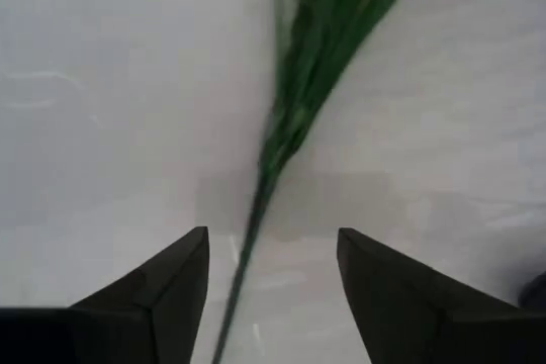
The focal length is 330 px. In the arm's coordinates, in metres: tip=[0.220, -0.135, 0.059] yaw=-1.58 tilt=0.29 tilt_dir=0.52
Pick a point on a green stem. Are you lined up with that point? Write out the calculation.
Green stem: pixel (298, 101)
Where the gripper would land: (284, 204)
Error right in the picture ≈ 0.007 m
Error up in the picture ≈ 0.054 m
Picture right, in the arm's axes = (cos(yaw), sin(yaw)) = (cos(-1.58), sin(-1.58)) = (-0.009, -1.000)
Picture up, in the arm's axes = (-sin(yaw), cos(yaw)) = (1.000, -0.009)
Move = error right × picture right + error up × picture up = 0.007 × (-0.009, -1.000) + 0.054 × (1.000, -0.009) = (0.054, -0.007) m
New position = tip + move = (0.220, -0.135) + (0.054, -0.007) = (0.274, -0.142) m
Length of the move = √(0.054² + (-0.007)²) = 0.054 m
Lined up (within 0.02 m)? 0.054 ≥ 0.02, so no
